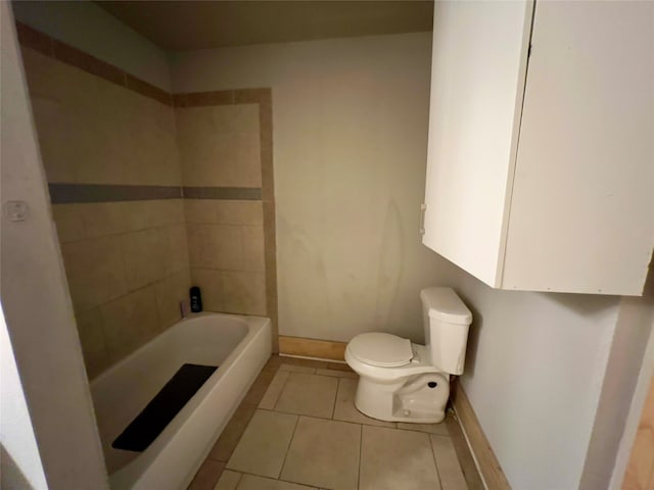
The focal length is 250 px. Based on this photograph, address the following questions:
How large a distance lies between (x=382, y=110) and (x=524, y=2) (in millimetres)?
1305

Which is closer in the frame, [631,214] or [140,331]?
[631,214]

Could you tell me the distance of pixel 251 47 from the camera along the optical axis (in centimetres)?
174

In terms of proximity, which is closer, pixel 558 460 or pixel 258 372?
pixel 558 460

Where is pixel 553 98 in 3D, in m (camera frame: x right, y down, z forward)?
(0.42, -0.27, 0.47)

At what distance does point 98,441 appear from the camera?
2.49 ft

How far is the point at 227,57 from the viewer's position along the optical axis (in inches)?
70.2

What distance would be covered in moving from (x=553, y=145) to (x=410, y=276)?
1.41 m

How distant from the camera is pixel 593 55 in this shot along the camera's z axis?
1.50ft

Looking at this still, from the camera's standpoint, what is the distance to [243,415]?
4.98 ft

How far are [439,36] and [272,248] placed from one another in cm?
155

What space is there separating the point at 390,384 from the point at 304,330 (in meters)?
0.81

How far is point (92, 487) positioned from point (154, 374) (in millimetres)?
1098

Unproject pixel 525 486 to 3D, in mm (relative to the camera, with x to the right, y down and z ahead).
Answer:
(702, 854, 895)

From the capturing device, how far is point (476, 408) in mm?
1325

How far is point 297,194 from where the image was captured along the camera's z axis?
6.09 feet

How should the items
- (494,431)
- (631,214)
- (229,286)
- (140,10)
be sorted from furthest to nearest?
(229,286), (140,10), (494,431), (631,214)

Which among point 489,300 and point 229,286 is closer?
point 489,300

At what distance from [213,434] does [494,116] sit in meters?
1.78

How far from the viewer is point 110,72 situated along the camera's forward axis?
1430 millimetres

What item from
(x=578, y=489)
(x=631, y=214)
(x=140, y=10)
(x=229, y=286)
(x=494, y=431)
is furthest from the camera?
(x=229, y=286)

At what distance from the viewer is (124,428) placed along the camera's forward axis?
4.50 ft

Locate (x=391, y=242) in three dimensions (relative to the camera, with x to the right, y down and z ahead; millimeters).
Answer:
(461, -18, 1799)
